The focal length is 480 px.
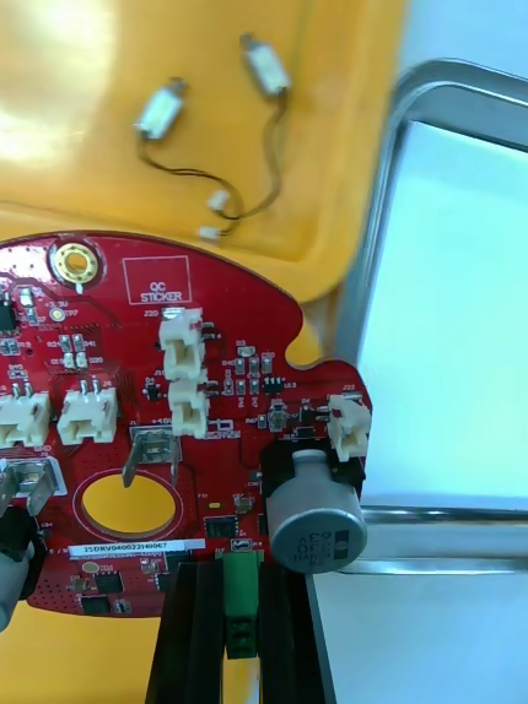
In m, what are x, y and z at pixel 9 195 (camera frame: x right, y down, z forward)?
(-0.113, -0.069, 0.209)

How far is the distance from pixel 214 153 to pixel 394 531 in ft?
0.756

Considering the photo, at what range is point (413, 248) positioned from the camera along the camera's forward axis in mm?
260

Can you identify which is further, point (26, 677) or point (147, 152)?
point (26, 677)

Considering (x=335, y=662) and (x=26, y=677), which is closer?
(x=26, y=677)

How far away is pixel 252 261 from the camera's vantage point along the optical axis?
176mm

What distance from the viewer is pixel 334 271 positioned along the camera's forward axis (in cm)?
18.3

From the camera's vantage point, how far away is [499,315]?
0.927 ft

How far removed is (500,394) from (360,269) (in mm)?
126

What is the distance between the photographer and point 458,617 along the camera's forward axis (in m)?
0.329

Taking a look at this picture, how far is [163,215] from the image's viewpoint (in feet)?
0.740

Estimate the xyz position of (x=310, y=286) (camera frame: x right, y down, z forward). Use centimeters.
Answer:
(1.7, -2.5, 18.2)

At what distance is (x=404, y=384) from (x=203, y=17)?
0.209 m

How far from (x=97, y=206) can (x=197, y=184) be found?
4.7 centimetres

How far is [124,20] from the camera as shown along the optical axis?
0.673 ft

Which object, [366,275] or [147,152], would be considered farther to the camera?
[366,275]

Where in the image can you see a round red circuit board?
(149, 402)

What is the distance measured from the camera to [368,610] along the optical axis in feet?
1.014
